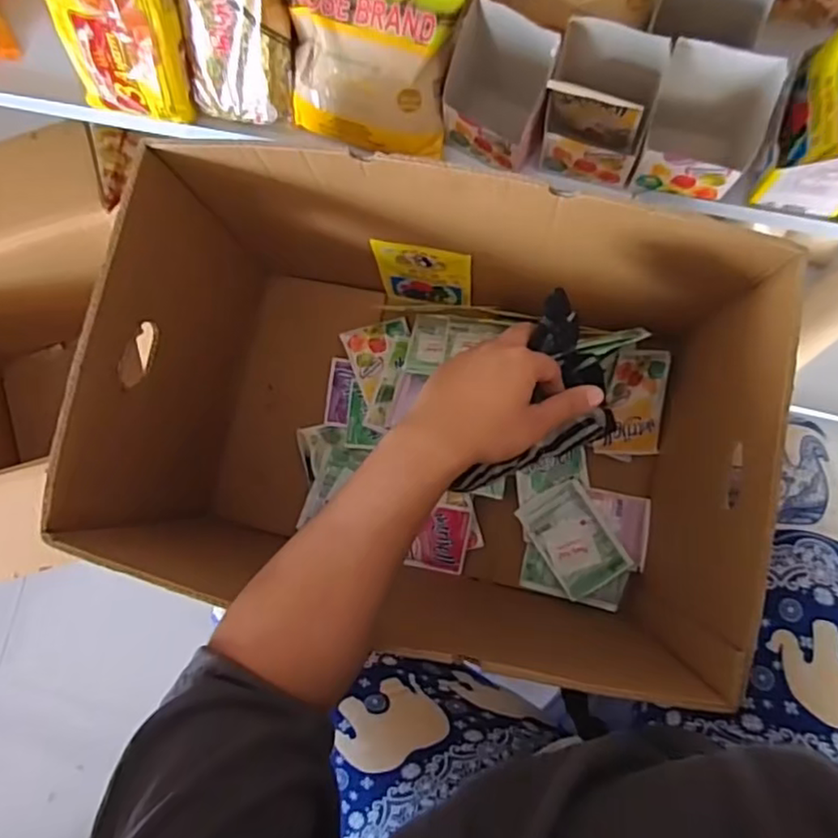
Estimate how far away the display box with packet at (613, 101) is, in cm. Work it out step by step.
Opposite edges: (623, 25), (576, 179)
Physical size ≈ 13.9 cm
Size in pixels = sqrt((623 - 576)^2 + (179 - 25)^2) = 161 px
Focal length ≈ 630 px
Depth = focal length * physical size / size in pixels = 630 * 13.9 / 161 = 54.4 cm
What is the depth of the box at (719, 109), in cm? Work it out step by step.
Opposite edges: (733, 48), (688, 198)
Physical size ≈ 13.5 cm
Size in pixels = sqrt((733 - 688)^2 + (198 - 48)^2) = 157 px
Depth = focal length * physical size / size in pixels = 630 * 13.5 / 157 = 54.2 cm
